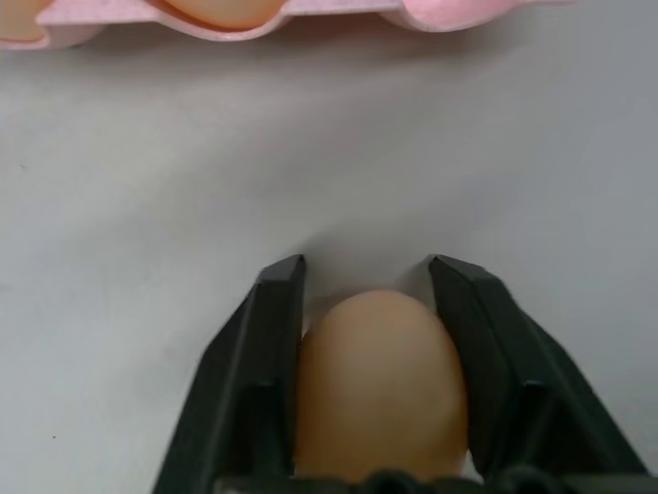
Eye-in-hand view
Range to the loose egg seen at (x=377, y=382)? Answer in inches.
2.8 in, roughly.
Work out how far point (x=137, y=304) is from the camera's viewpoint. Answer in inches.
About 3.7 in.
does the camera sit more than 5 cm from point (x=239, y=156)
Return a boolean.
True
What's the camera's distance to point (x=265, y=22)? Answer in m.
Its depth is about 0.079 m.
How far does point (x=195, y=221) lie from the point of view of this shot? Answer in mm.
Depth: 96 mm.
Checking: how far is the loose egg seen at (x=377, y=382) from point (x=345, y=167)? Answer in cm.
Estimated: 5.0 cm.
